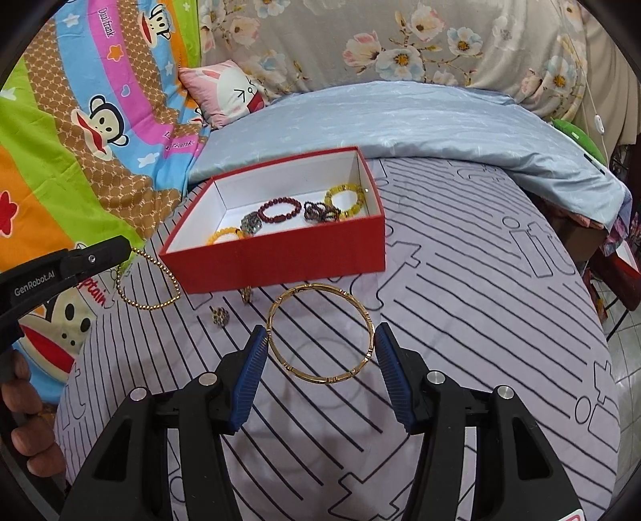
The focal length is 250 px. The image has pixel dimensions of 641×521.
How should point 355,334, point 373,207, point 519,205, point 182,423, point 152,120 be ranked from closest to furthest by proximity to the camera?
point 182,423 → point 355,334 → point 373,207 → point 519,205 → point 152,120

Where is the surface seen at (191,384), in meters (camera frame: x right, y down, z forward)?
(-0.045, 0.039, 0.070)

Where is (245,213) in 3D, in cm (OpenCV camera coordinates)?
(-11.8, -8.8, 36.8)

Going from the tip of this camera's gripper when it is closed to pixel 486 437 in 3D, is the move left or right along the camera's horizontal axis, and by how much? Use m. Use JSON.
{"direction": "right", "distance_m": 0.052}

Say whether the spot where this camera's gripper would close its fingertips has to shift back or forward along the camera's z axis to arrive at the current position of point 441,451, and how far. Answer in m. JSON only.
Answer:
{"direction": "back", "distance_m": 0.084}

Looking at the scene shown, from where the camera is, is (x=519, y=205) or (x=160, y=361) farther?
(x=519, y=205)

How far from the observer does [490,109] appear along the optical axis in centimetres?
62.4

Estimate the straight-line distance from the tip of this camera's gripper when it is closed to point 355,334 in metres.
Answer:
0.08

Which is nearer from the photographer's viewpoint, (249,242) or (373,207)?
(249,242)

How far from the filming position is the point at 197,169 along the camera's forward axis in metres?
0.50

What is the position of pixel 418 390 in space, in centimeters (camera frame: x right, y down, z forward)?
(3.2, 4.1, 7.2)

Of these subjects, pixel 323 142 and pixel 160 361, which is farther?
pixel 323 142

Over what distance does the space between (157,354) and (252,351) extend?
0.655ft

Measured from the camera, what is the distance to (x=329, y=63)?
33.38 inches

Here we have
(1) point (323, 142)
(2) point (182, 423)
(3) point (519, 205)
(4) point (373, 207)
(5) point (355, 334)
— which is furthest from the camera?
(1) point (323, 142)

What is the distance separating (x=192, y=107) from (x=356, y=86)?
70.6cm

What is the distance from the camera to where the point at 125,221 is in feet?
1.29

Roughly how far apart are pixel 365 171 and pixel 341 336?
0.610 ft

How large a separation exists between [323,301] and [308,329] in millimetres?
31

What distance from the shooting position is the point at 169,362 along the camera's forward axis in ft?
0.68

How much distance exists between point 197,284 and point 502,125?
81.5 centimetres

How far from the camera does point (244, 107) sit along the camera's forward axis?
2.848 feet

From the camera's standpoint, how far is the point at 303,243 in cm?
21.1

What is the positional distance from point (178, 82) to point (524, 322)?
1209mm

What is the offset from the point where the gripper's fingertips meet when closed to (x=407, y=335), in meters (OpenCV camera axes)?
(0.069, 0.017, 0.061)

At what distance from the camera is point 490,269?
8.32 inches

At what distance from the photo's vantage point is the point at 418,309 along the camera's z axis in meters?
0.20
